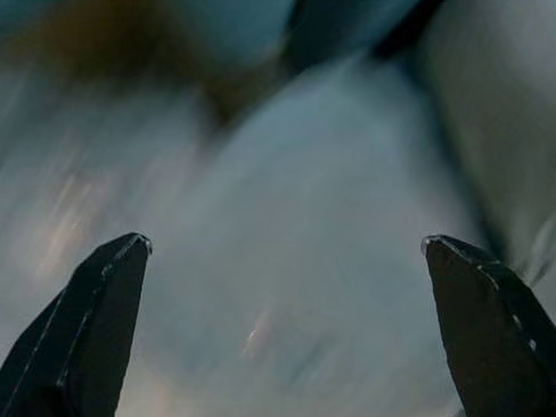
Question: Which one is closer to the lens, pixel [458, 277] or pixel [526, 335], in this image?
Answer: pixel [526, 335]

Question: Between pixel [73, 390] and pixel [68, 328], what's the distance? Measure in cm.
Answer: 1.0

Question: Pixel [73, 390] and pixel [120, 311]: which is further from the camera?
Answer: pixel [120, 311]

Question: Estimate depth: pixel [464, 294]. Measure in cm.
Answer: 9.7

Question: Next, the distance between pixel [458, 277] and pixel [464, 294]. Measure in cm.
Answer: 0.4

